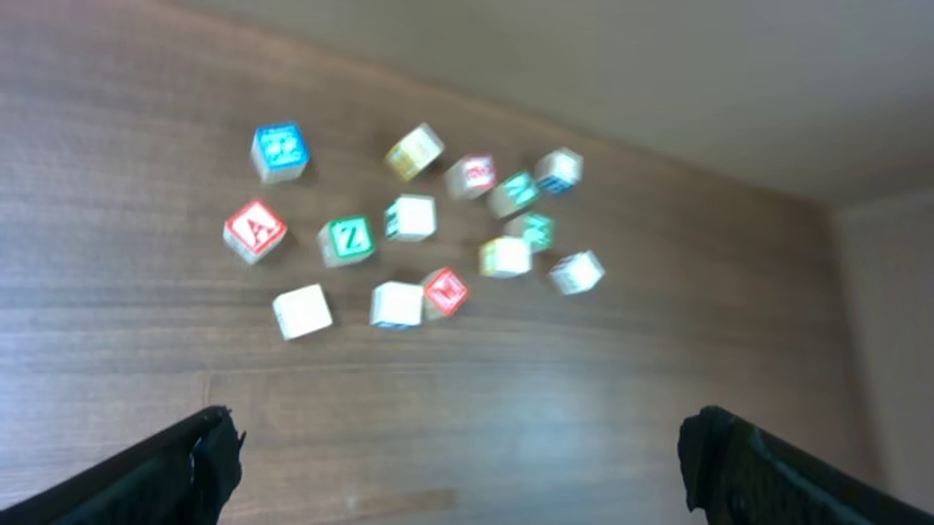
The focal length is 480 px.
Let's figure out how wide the green-faced cube near 345,238 is. Give it in centimetres. Roughly is fine.
=> 4 centimeters
Does the pale whitish block near 299,306 measure less than 6.7 centimeters from side to side?
=> yes
Estimate the distance between the camera and the red-and-white block near 254,228. Give it in centimetres. Roughly is fine.
=> 32 centimeters
Quick check: how far is the green-faced cube near 345,238 from the pale whitish block near 299,306, in centimetres? Roughly is fine.
=> 6 centimeters
